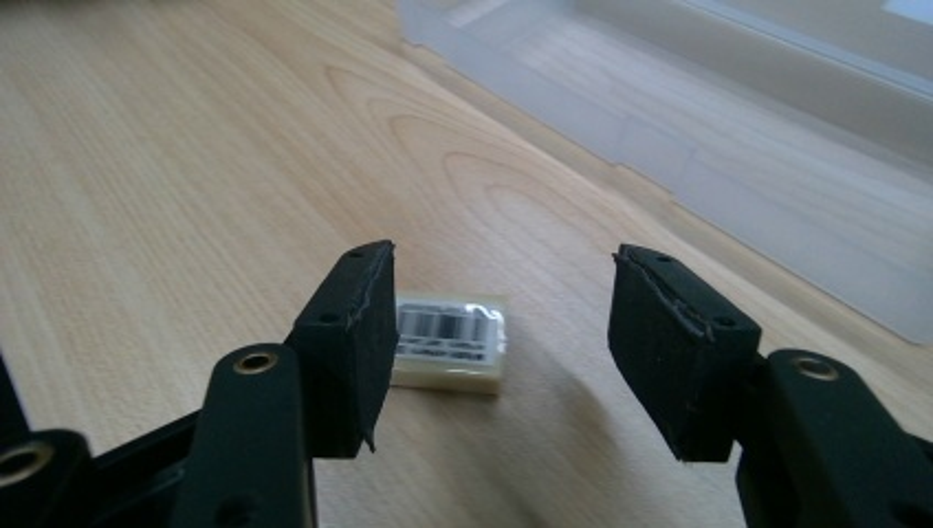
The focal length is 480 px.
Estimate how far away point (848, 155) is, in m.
0.157
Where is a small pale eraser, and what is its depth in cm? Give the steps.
Position in the image: (452, 324)
Edge pixels: (447, 388), (452, 296)
Apparent size = √((452 − 447)² + (388 − 296)²) = 92 px
True size ≈ 2.3 cm
Depth = focal length × true size / apparent size = 480 × 2.3 / 92 = 12.0 cm
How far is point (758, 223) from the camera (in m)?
0.142
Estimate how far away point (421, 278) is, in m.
0.139
